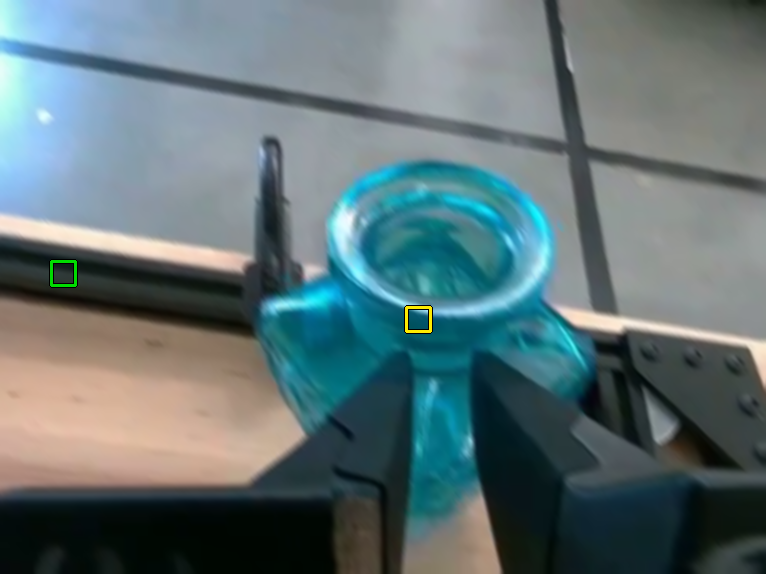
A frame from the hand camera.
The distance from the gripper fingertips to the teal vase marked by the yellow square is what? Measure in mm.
16 millimeters

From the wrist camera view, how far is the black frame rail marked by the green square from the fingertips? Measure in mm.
186 millimeters

